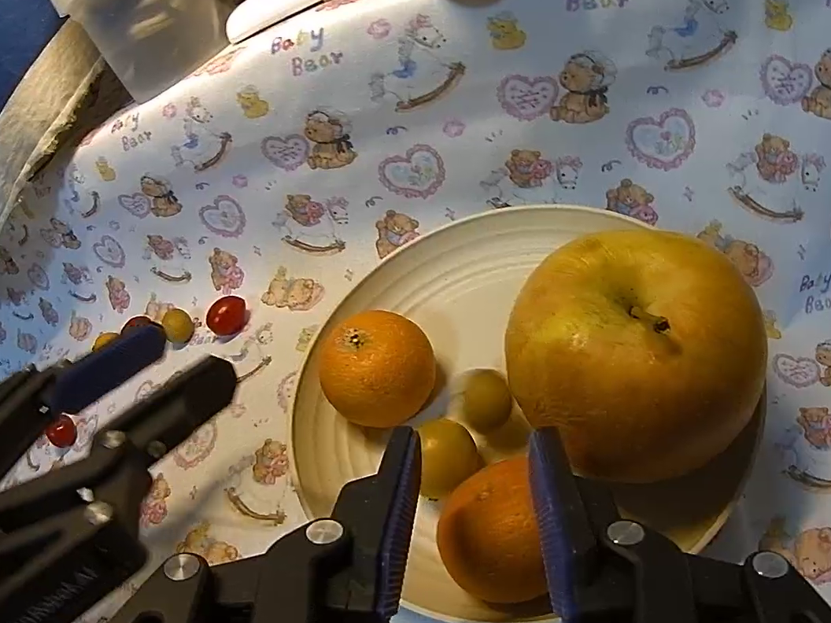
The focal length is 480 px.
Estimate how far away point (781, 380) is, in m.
0.199
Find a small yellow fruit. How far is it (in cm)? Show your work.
Position in the image: (485, 397)
Endpoints: (486, 369), (486, 433)
Span in the image = 433 - 369 = 64 px
True span ~ 2.4 cm
Distance = focal length * true span / span in the image = 480 * 2.4 / 64 = 18.0 cm
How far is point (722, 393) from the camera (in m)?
0.114
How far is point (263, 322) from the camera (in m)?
0.282
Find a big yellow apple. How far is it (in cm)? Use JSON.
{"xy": [634, 337], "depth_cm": 12.2}
